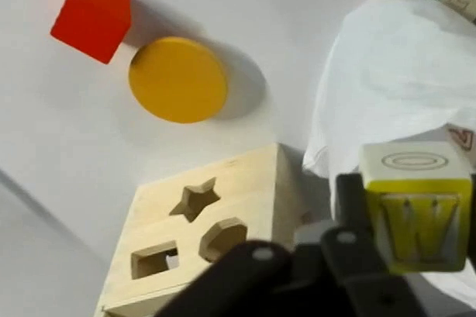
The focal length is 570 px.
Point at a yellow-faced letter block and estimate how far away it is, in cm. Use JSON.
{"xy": [421, 225], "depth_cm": 15.7}
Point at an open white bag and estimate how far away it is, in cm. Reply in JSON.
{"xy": [401, 63], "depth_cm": 30.2}
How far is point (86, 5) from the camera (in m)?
0.366
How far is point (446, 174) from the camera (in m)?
0.156
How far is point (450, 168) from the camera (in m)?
0.160
